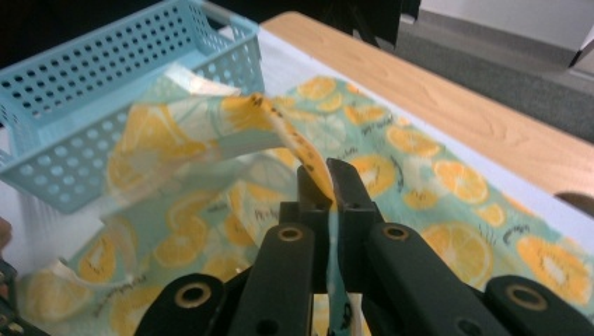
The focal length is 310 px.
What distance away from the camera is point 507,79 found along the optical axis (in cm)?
125.5

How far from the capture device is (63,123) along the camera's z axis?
16.47 inches

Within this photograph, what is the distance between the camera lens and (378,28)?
4.278 feet

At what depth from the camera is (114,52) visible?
42.8cm

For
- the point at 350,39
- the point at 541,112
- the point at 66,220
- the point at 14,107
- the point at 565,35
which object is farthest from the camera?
the point at 565,35

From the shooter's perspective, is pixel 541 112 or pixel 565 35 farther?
pixel 565 35

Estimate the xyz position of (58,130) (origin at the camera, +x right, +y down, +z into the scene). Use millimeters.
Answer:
(-323, -51, 410)

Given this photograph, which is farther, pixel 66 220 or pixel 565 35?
pixel 565 35

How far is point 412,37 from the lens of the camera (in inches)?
61.85

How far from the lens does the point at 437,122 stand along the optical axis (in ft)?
1.124

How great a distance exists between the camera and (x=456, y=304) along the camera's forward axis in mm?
50

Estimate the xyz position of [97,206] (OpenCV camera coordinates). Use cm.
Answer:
(-20.9, 4.0, 31.8)

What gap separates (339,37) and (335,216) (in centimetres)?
48.2

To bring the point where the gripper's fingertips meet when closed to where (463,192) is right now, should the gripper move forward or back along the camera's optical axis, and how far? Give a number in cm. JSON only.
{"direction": "forward", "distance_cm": 13.8}

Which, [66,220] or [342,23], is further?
[342,23]

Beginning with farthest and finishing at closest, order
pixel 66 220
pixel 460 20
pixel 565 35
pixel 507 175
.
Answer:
1. pixel 460 20
2. pixel 565 35
3. pixel 66 220
4. pixel 507 175

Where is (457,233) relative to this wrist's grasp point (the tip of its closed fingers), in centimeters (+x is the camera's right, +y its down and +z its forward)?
(11.4, 4.1, 11.8)

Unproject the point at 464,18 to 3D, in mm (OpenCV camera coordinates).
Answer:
(826, -734, 1476)

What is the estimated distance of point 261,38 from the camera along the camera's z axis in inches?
19.46

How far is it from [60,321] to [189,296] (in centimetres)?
24.8

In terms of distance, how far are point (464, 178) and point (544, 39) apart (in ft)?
4.777

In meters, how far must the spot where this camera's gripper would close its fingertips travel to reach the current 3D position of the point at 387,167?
0.183

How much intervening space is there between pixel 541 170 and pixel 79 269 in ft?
1.391

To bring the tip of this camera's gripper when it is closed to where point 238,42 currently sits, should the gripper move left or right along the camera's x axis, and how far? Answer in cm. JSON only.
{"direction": "left", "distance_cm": 7.0}

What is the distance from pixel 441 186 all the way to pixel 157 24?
0.442 meters

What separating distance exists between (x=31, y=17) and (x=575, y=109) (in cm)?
181.9

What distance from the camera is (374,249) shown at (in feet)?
0.223
